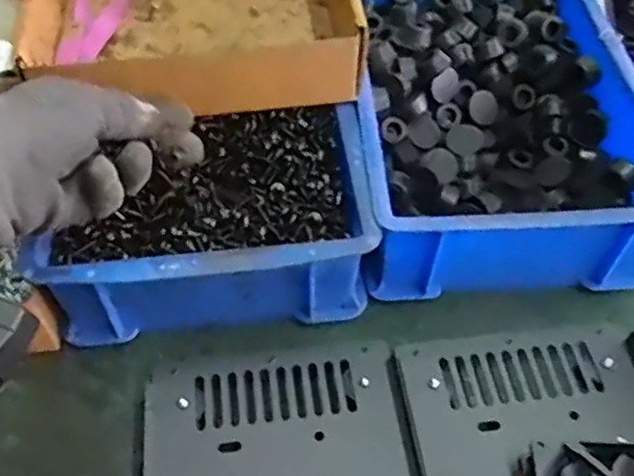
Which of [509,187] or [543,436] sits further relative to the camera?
[509,187]

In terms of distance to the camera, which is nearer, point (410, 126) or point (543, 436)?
point (543, 436)

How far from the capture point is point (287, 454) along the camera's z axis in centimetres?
37.6

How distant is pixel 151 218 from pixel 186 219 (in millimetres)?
23

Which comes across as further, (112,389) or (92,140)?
(112,389)

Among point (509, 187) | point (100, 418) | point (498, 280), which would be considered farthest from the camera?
point (509, 187)

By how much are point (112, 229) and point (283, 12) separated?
0.745ft

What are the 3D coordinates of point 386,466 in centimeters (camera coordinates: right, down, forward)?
(3.9, 12.8, 36.9)

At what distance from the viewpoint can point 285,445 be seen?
37.9 centimetres

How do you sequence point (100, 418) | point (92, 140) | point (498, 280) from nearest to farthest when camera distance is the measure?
point (92, 140), point (100, 418), point (498, 280)

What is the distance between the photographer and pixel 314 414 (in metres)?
0.39

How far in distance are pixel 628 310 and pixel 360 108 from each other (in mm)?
229

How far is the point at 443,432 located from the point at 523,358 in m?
0.08

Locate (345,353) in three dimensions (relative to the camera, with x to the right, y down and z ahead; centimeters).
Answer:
(1.8, 7.3, 41.9)

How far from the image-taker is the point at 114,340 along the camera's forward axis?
0.42 m

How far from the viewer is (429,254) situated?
0.42 metres

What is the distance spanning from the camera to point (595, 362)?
419 millimetres

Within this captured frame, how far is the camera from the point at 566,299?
18.06 inches

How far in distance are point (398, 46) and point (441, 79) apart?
1.70 inches

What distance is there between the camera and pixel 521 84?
53.0 centimetres

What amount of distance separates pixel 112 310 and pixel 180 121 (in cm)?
12.4

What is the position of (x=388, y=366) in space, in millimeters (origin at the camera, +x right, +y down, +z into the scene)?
(44, 80, 411)

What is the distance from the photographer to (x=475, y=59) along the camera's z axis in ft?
1.71
